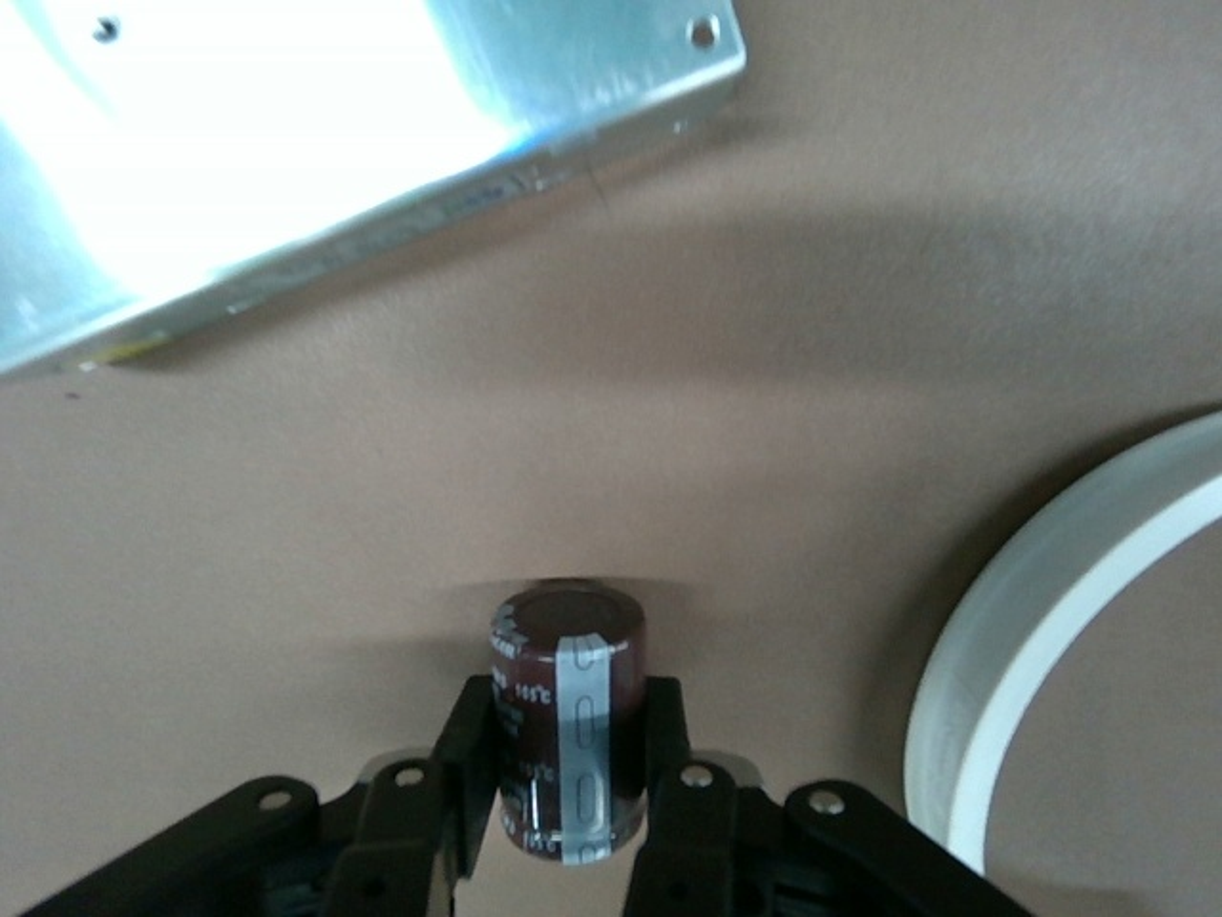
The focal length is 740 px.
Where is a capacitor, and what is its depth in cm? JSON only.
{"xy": [569, 635], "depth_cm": 13.8}
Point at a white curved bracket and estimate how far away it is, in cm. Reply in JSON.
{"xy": [1156, 495], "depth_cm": 13.4}
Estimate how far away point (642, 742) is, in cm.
14.5
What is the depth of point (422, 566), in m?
0.16
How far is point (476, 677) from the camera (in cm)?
16.1
